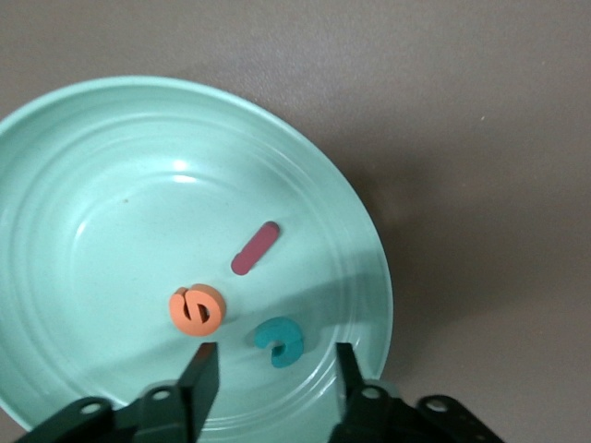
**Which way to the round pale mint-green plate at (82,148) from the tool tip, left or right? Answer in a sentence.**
To line up with the round pale mint-green plate at (82,148), the gripper must shift left.

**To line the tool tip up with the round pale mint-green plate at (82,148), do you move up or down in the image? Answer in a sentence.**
Per the wrist feed, pointing the jaws at the round pale mint-green plate at (82,148) needs a move up.

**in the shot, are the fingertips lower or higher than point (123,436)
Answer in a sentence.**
The fingertips are higher in the shot.

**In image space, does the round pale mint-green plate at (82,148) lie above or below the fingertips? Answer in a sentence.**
In the photo, the round pale mint-green plate at (82,148) is above the fingertips.

